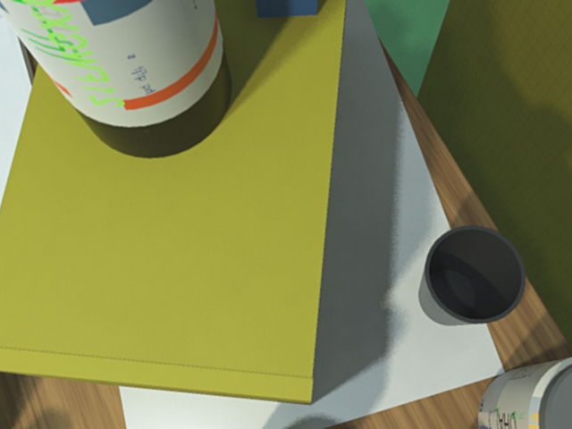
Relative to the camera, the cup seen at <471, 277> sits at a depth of 0.503 m.
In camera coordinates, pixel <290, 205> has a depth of 0.330 m.
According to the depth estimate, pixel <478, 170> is 1.258 m from the camera.
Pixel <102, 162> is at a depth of 0.343 m.
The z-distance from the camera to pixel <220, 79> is 0.321 m.
